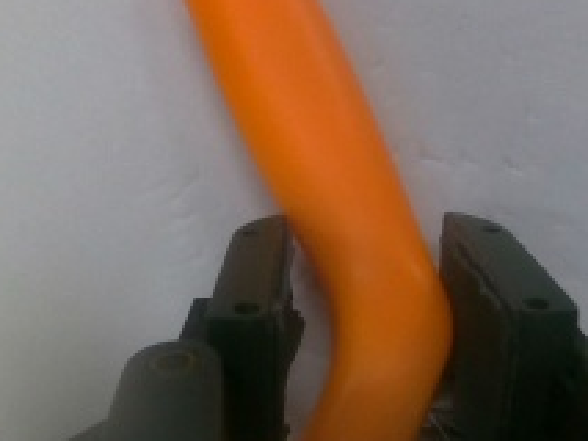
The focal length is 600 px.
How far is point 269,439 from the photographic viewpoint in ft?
0.239

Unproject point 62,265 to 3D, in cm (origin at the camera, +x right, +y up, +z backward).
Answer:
(-4.4, -0.9, -11.5)

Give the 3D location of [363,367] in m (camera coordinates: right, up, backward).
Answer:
(0.009, -0.020, -0.080)

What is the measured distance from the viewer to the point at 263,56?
3.71 inches

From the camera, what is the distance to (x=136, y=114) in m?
0.124

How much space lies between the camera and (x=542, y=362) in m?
0.068

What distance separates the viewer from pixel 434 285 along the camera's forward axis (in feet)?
0.279

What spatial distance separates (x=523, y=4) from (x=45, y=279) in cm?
11.3

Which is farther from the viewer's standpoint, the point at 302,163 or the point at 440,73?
the point at 440,73

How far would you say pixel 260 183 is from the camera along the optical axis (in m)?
0.118

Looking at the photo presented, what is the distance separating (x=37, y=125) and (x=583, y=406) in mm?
110

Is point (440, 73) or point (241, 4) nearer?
point (241, 4)

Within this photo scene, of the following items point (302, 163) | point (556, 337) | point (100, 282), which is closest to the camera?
point (556, 337)

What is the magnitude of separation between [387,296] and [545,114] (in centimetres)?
6.3

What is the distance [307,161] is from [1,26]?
84mm

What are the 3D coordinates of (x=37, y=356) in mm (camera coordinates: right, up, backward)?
(-47, -25, -110)

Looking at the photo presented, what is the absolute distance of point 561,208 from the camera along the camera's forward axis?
11.5 centimetres

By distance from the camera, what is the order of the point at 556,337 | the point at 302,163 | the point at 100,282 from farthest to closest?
the point at 100,282 → the point at 302,163 → the point at 556,337

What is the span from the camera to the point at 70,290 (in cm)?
11.3

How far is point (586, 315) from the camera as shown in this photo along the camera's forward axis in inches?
4.29

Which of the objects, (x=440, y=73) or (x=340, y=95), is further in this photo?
(x=440, y=73)
